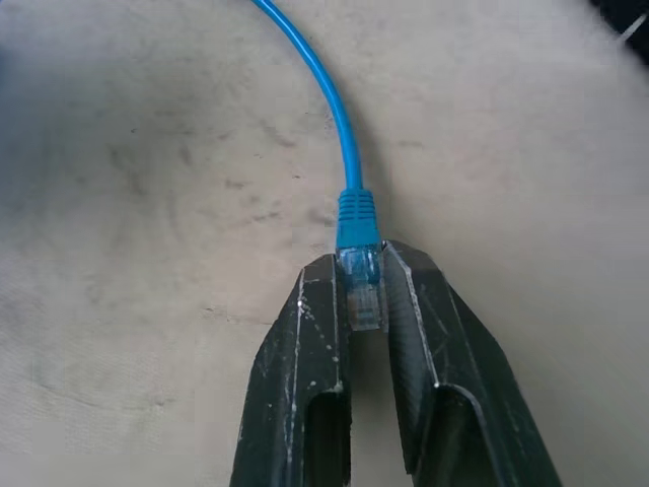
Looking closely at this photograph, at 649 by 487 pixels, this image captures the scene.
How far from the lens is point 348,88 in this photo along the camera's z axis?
0.138 metres

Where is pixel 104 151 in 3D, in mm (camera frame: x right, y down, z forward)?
(-67, -28, 121)

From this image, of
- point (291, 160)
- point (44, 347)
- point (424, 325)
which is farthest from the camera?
point (291, 160)

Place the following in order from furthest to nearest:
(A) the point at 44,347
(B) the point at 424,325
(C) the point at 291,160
(C) the point at 291,160
(A) the point at 44,347
(B) the point at 424,325

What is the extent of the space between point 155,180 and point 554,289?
0.115m

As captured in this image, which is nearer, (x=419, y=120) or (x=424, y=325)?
(x=424, y=325)

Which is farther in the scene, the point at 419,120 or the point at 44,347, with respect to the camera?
the point at 419,120

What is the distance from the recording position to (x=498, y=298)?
101 mm

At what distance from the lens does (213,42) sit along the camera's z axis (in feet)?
0.487

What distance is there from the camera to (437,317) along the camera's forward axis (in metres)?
0.068

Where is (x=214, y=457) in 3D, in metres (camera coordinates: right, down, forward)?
(-0.024, 0.046, 0.086)

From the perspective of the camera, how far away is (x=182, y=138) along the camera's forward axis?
125 mm

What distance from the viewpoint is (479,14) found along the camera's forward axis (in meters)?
0.163

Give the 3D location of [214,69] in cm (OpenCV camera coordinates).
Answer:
(-3.9, -6.2, 14.1)

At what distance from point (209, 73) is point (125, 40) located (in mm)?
37

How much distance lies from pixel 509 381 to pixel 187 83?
13.2 cm

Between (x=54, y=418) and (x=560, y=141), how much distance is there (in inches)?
6.38

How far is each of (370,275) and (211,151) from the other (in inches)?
2.59

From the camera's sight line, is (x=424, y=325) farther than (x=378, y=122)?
No

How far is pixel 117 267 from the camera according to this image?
0.106 meters

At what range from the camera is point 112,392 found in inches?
3.61

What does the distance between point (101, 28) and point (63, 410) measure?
0.442ft

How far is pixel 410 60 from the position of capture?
0.145 metres
